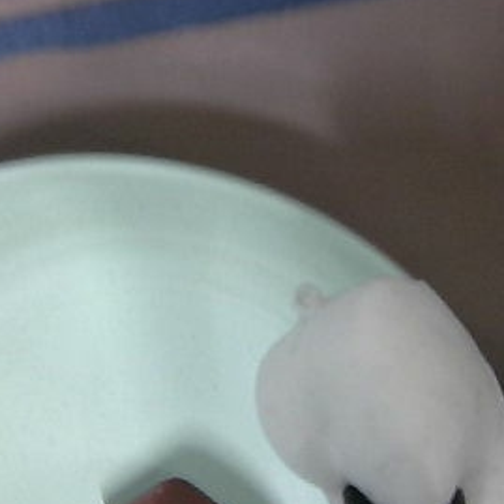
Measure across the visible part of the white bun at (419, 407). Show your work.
True size ~ 4.1 cm
Opposite edges: (326, 497), (479, 350)
Size in pixels = sqrt((479 - 326)**2 + (497 - 350)**2) = 212 px
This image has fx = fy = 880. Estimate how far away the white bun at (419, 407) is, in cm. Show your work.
Distance = focal length * true size / size in pixels = 880 * 4.1 / 212 = 17.0 cm
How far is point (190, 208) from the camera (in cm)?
20.9
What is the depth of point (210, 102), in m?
0.207
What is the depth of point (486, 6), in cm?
19.1
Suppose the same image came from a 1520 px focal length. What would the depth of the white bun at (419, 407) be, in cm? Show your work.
Distance = focal length * true size / size in pixels = 1520 * 4.1 / 212 = 29.4 cm
